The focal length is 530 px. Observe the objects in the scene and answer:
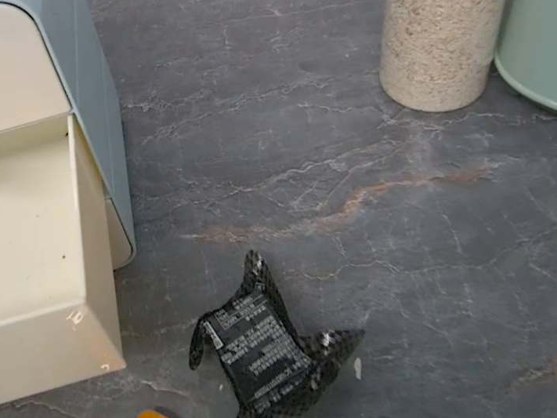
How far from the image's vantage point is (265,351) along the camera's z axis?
24.7cm

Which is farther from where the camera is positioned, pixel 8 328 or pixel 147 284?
pixel 147 284

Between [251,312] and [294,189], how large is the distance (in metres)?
0.087

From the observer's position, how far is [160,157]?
341mm

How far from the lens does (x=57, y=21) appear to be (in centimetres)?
20.2

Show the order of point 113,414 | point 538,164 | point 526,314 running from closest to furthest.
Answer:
point 113,414 < point 526,314 < point 538,164

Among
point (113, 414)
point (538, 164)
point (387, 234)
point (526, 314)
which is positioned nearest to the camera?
point (113, 414)

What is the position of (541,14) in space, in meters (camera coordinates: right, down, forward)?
(0.132, -0.095, 0.292)

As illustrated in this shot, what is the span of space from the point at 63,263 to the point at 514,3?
0.888 feet

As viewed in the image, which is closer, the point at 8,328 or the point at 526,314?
the point at 8,328

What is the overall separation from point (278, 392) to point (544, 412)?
0.346 ft

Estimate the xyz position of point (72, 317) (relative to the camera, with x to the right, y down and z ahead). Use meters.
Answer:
(-0.067, 0.032, 0.167)

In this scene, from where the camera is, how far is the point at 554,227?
0.297 m

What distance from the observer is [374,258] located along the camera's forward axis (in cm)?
29.1

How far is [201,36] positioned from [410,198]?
21.2 cm

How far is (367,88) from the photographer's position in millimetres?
366

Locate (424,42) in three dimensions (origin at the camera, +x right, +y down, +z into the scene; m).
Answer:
(0.080, -0.090, 0.311)

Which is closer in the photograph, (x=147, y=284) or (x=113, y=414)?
(x=113, y=414)

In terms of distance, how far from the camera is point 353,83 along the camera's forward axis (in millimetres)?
370

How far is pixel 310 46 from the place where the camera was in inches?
15.60

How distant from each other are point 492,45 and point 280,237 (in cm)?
16.0

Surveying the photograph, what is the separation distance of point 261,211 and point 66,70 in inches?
5.70

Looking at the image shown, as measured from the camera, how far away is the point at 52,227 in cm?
23.7
